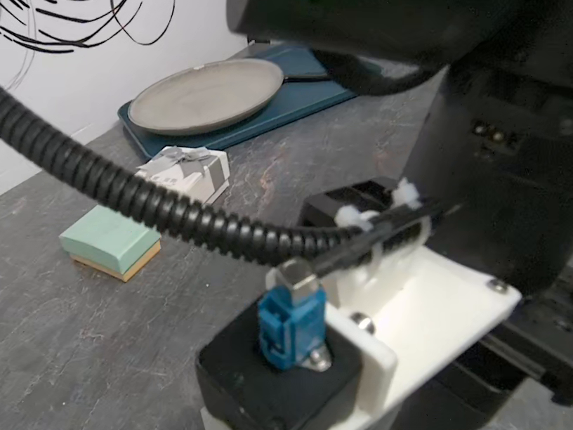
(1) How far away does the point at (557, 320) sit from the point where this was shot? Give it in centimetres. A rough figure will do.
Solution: 17cm
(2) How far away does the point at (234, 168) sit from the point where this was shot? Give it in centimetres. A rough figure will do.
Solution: 52cm
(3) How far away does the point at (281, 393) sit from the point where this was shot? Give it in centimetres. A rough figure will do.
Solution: 11cm
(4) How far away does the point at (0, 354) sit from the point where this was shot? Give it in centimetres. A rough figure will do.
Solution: 32cm
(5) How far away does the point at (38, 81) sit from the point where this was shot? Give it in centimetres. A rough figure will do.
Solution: 59cm
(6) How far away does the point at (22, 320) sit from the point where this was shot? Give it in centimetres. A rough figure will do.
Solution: 35cm
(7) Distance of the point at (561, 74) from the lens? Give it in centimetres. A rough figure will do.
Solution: 14cm
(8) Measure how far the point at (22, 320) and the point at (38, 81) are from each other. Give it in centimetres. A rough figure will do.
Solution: 36cm
